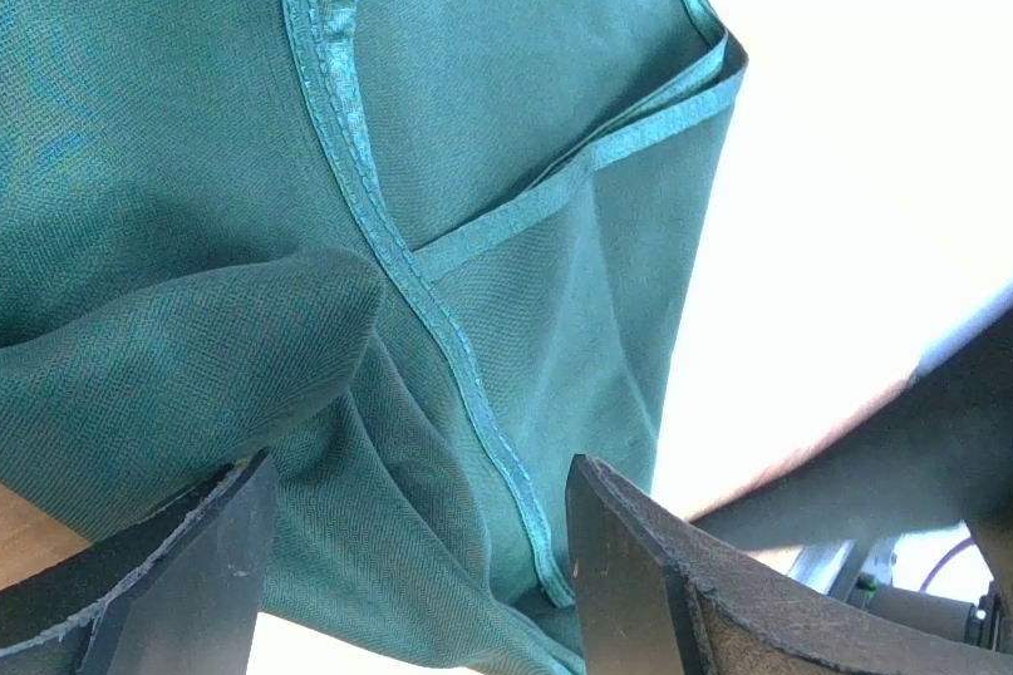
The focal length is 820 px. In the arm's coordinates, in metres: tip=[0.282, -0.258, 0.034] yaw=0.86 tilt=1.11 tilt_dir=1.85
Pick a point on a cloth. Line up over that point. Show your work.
Cloth: pixel (293, 202)
Spot straight below the gripper: (353, 470)
Error right in the image ≈ -0.007 m
Error up in the image ≈ 0.053 m
Image right, in the arm's axes = (cos(yaw), sin(yaw)) = (cos(0.86), sin(0.86)) = (0.652, 0.758)
Image up, in the arm's axes = (-sin(yaw), cos(yaw)) = (-0.758, 0.652)
Move = error right * image right + error up * image up = -0.007 * (0.652, 0.758) + 0.053 * (-0.758, 0.652) = (-0.045, 0.029) m
Goal = tip + move = (0.282, -0.258) + (-0.045, 0.029) = (0.237, -0.229) m
Length of the move = sqrt((-0.045)^2 + 0.029^2) = 0.054 m
Lined up before the move (within 0.02 m)? 0.054 >= 0.02, so no
